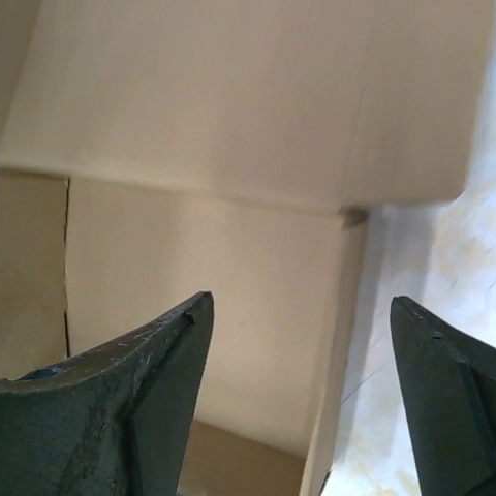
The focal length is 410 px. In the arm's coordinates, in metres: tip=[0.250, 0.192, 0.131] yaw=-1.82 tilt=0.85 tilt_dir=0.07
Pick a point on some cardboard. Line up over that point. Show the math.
Cardboard: at (327, 105)
Going straight down, the gripper lands at: (356, 271)
Offset right in the image ≈ -0.008 m
Offset up in the image ≈ 0.088 m
Image right, in the arm's axes = (cos(yaw), sin(yaw)) = (cos(-1.82), sin(-1.82)) = (-0.247, -0.969)
Image up, in the arm's axes = (-sin(yaw), cos(yaw)) = (0.969, -0.247)
Move = offset right × image right + offset up × image up = -0.008 × (-0.247, -0.969) + 0.088 × (0.969, -0.247) = (0.087, -0.014) m
New position = tip + move = (0.250, 0.192) + (0.087, -0.014) = (0.337, 0.178) m
Distance to move = √(0.087² + (-0.014)²) = 0.088 m
Lined up already (within 0.02 m)? 0.088 ≥ 0.02, so no
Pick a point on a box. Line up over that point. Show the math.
Box: at (136, 248)
Going straight down, the gripper lands at: (356, 271)
Offset right in the image ≈ -0.180 m
Offset up in the image ≈ 0.008 m
Image right, in the arm's axes = (cos(yaw), sin(yaw)) = (cos(-1.82), sin(-1.82)) = (-0.247, -0.969)
Image up, in the arm's axes = (-sin(yaw), cos(yaw)) = (0.969, -0.247)
Move = offset right × image right + offset up × image up = -0.180 × (-0.247, -0.969) + 0.008 × (0.969, -0.247) = (0.052, 0.172) m
New position = tip + move = (0.250, 0.192) + (0.052, 0.172) = (0.302, 0.364) m
Distance to move = √(0.052² + 0.172²) = 0.180 m
Lined up already (within 0.02 m)? 0.180 ≥ 0.02, so no
